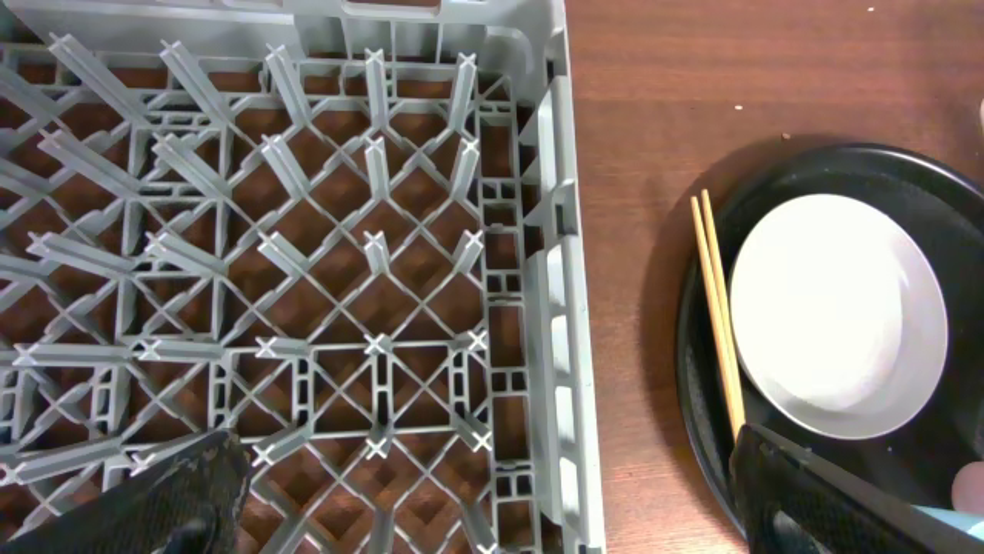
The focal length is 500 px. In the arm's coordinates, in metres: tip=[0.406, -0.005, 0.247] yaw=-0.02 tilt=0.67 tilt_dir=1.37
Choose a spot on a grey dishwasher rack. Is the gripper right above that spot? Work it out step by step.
Grey dishwasher rack: pixel (292, 253)
Where the gripper would land: (438, 402)
Gap right in the picture ≈ -0.096 m
Gap up in the picture ≈ 0.092 m
Picture right, in the arm's axes = (cos(yaw), sin(yaw)) = (cos(-0.02), sin(-0.02)) = (1.000, -0.020)
Picture up, in the arm's axes = (-sin(yaw), cos(yaw)) = (0.020, 1.000)
Move = gap right × picture right + gap up × picture up = -0.096 × (1.000, -0.020) + 0.092 × (0.020, 1.000) = (-0.094, 0.094) m
Target = tip + move = (0.406, -0.005) + (-0.094, 0.094) = (0.312, 0.089) m
Length of the move = √((-0.094)² + 0.094²) = 0.133 m
Lined up (within 0.02 m)? 0.133 ≥ 0.02, so no
